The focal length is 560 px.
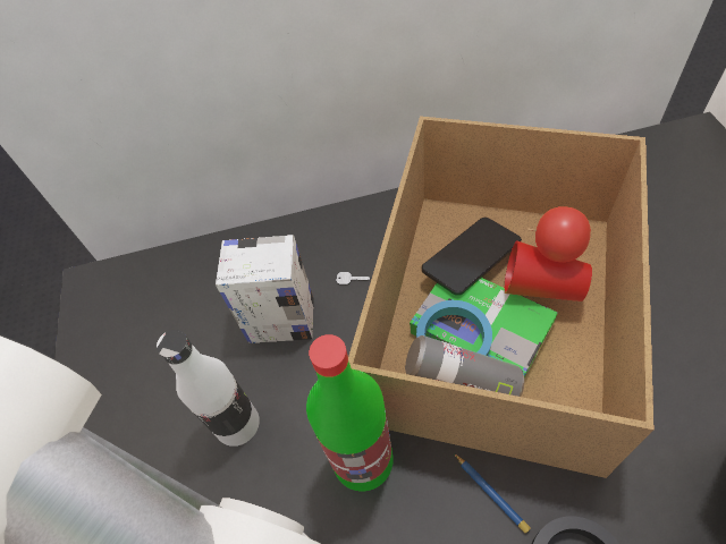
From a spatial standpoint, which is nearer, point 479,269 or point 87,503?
point 87,503

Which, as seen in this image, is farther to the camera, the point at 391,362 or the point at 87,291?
the point at 87,291

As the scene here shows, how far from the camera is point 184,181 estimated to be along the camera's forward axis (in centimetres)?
98.7

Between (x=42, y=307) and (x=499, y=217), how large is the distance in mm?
1819

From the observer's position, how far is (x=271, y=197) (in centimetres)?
106.8

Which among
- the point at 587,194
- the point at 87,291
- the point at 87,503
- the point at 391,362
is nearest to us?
the point at 87,503

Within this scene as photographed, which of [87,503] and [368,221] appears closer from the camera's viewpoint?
[87,503]

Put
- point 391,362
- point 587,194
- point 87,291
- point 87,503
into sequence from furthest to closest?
point 87,291 → point 587,194 → point 391,362 → point 87,503

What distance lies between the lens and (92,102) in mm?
826

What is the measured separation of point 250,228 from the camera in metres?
0.932

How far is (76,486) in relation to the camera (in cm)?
27.6

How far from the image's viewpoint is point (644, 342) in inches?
22.37

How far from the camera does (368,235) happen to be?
2.952ft

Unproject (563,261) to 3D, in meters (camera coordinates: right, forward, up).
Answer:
(0.252, 0.702, 0.014)

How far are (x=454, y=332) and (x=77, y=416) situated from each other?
52.6 cm

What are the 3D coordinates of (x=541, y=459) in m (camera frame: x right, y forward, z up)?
(0.212, 0.661, -0.223)

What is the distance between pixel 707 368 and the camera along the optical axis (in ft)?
2.365

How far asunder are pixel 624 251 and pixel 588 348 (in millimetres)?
138

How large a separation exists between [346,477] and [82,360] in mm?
446

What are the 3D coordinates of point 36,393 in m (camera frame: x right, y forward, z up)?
(-0.161, 0.275, -0.060)

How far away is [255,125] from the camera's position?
926 mm

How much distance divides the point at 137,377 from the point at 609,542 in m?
0.632

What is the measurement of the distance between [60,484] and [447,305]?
536mm
